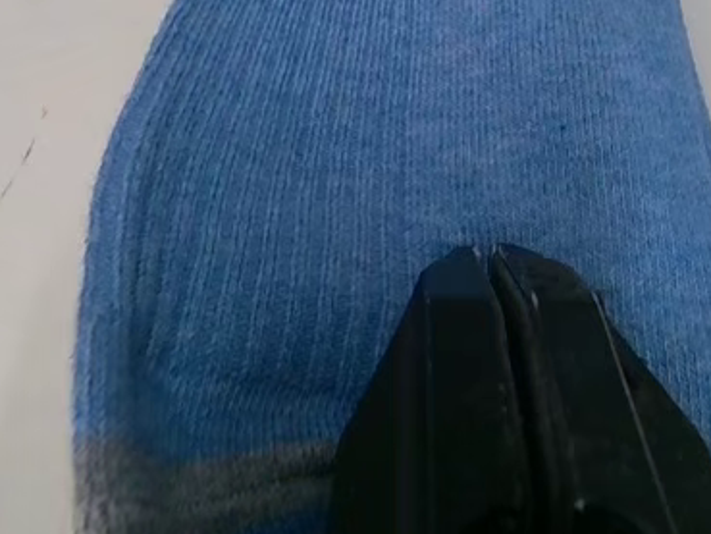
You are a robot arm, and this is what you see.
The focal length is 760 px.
> Could you work out the distance between pixel column 471, row 105 and pixel column 288, row 297 in centimeters? Tell me briefly.
About 3.8 centimeters apart.
> what's the real distance pixel column 675, row 455 to pixel column 147, row 270
Answer in centimeters. Tell me briefly.
Estimated: 6.0 centimeters.
> Tell me the distance from the camera to pixel column 286, row 311. Answer in centimeters. Tell me briefly.
Estimated at 9.0 centimeters.
